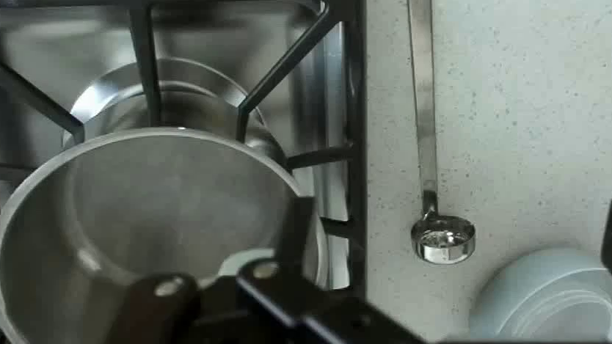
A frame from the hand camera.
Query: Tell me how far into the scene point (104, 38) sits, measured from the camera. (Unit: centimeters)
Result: Roughly 39 cm from the viewpoint.
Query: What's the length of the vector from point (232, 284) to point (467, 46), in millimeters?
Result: approx 364 mm
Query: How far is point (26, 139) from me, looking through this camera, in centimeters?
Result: Roughly 41 cm.
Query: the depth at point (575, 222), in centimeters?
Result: The depth is 52 cm.
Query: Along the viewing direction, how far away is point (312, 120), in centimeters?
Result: That's 43 cm.
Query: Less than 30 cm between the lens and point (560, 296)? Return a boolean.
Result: False
